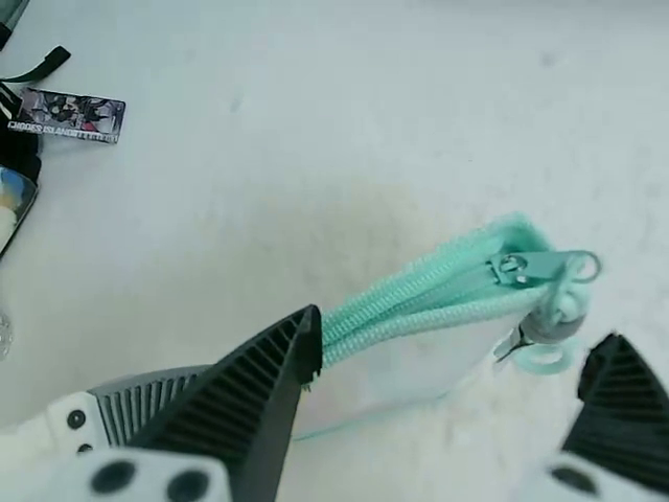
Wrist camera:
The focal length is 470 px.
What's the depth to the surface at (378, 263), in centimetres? The depth is 37.8 centimetres.
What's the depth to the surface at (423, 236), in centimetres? The depth is 37.6 centimetres.
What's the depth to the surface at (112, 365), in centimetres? The depth is 40.0 centimetres.
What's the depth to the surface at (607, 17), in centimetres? The depth is 40.5 centimetres.
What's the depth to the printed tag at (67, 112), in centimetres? The depth is 48.7 centimetres.
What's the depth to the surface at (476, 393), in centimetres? The depth is 32.4 centimetres.
